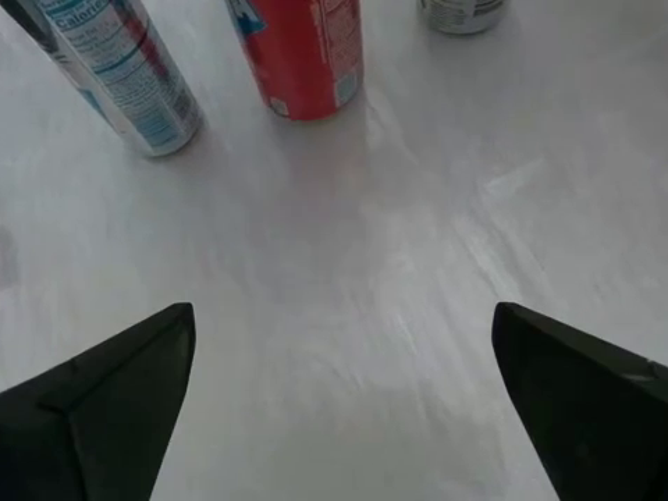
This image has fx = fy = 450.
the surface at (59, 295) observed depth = 25.7 centimeters
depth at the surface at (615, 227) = 23.6 centimeters
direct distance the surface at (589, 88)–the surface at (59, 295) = 33.1 centimeters
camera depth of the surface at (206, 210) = 26.5 centimeters
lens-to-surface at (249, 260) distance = 25.2 centimeters
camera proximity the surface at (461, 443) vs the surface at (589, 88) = the surface at (461, 443)
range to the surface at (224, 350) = 23.6 centimeters
